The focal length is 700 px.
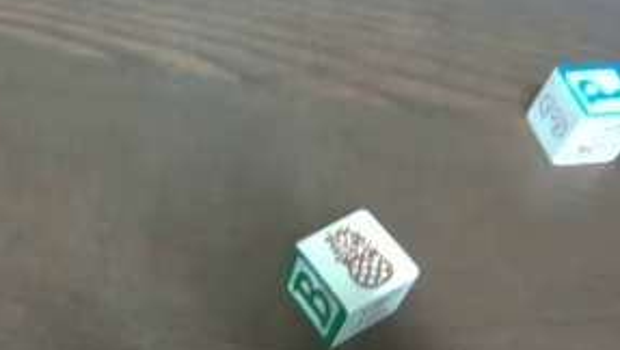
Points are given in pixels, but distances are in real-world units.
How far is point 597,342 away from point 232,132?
6.23 inches

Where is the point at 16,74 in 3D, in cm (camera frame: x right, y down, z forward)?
(-13.3, -4.6, 29.9)

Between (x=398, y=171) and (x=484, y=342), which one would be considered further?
(x=398, y=171)

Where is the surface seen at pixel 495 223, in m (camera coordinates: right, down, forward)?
(0.072, 0.019, 0.299)

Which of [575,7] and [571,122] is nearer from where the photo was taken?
[571,122]

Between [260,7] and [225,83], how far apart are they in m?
0.058

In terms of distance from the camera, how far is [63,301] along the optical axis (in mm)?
239

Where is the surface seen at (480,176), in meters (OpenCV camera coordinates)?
(0.069, 0.000, 0.313)

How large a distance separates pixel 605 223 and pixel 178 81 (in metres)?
0.188

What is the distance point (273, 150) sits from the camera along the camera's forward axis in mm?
300

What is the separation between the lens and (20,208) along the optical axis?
0.258 metres

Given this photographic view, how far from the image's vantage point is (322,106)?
32.1 centimetres

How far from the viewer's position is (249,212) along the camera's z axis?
27.8cm

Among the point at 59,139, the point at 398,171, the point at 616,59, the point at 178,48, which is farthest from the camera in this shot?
the point at 616,59

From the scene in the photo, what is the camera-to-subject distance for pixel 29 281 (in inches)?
9.47

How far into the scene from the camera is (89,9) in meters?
0.334

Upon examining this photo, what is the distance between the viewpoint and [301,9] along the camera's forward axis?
361 millimetres

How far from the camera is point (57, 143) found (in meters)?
0.281

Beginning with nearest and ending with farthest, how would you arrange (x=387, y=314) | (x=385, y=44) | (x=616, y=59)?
1. (x=387, y=314)
2. (x=385, y=44)
3. (x=616, y=59)

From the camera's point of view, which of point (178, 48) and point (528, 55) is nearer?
point (178, 48)

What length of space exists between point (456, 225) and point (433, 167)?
2.9 cm

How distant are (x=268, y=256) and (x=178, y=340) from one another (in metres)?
0.049

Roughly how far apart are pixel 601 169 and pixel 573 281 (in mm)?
63
